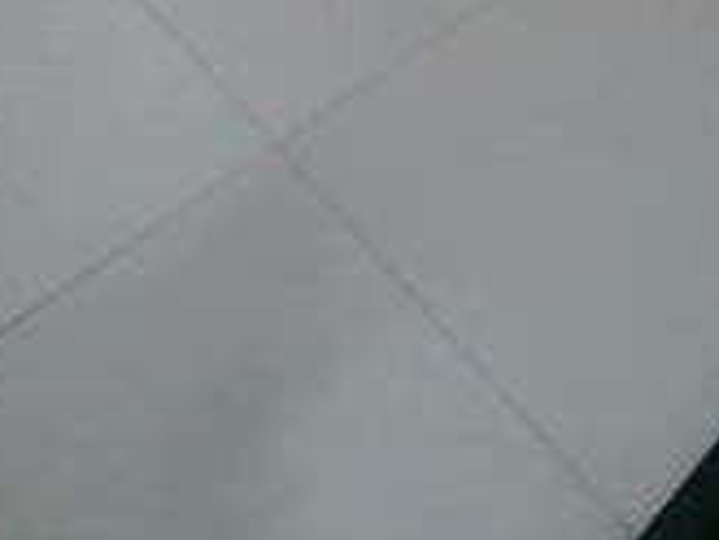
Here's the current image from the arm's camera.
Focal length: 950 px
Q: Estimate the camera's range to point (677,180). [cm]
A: The depth is 23.1 centimeters.
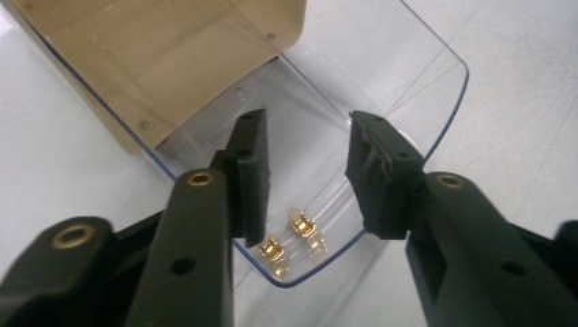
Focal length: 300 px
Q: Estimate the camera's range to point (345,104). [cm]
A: The depth is 18.8 centimeters.
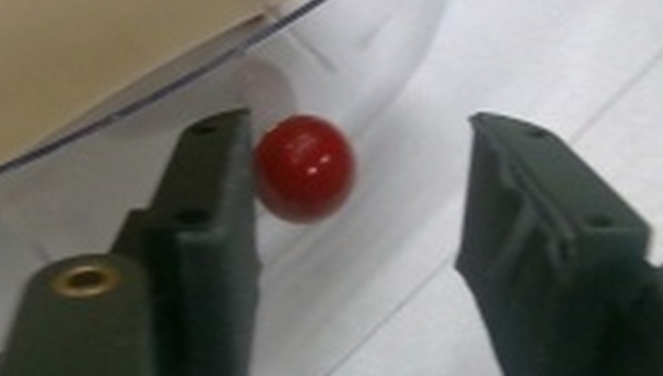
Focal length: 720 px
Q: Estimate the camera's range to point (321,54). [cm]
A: The depth is 19.4 centimeters.
